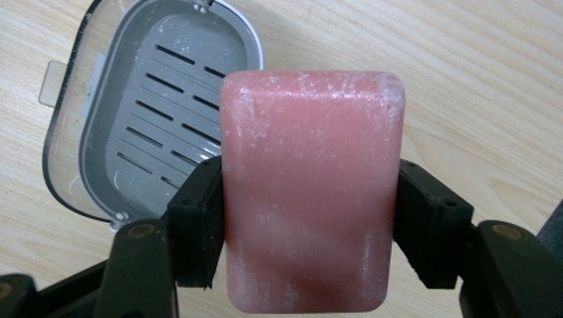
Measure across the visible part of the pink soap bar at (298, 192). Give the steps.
Physical span ~ 4.7 cm
Edges: (225, 192), (395, 192)
Apparent span = 395 - 225 = 170 px
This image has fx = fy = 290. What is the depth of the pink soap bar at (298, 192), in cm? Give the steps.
Distance from the camera = focal length * physical span / apparent span = 290 * 4.7 / 170 = 8.0 cm
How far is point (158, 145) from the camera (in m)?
0.160
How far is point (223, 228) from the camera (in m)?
0.085
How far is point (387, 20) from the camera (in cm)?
18.6
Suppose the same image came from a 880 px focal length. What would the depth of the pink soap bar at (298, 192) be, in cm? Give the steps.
Distance from the camera = focal length * physical span / apparent span = 880 * 4.7 / 170 = 24.3 cm
